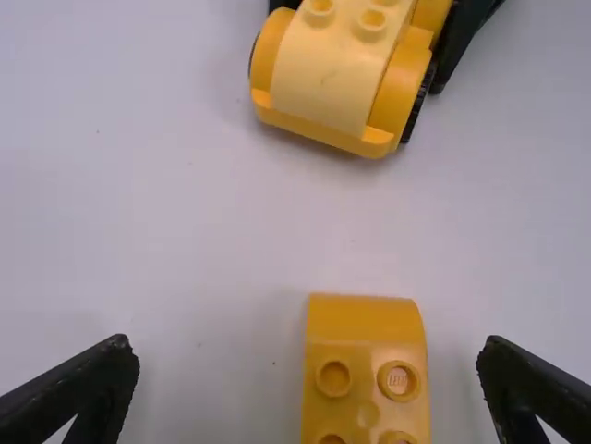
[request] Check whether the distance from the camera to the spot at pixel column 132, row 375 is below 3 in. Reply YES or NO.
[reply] NO
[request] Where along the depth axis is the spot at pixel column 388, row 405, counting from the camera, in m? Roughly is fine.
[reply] 0.08 m
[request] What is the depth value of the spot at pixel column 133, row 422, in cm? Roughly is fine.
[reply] 11 cm
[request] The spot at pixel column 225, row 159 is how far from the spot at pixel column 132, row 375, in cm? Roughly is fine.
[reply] 8 cm
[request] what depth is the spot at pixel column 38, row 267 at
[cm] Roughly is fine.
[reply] 12 cm
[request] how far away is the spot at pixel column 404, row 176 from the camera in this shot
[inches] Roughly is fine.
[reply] 5 in
